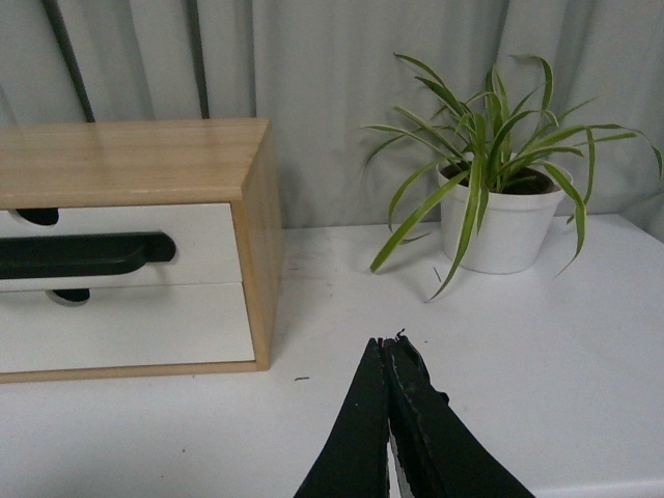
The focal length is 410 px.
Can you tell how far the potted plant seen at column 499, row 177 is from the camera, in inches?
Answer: Depth: 22.3 in.
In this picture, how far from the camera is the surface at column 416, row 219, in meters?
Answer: The camera is 0.518 m from the surface at column 416, row 219.
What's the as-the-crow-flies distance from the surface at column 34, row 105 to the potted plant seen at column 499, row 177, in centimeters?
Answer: Around 63.7 cm.
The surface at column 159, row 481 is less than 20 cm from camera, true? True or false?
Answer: False.
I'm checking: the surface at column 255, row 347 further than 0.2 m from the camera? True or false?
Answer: True.
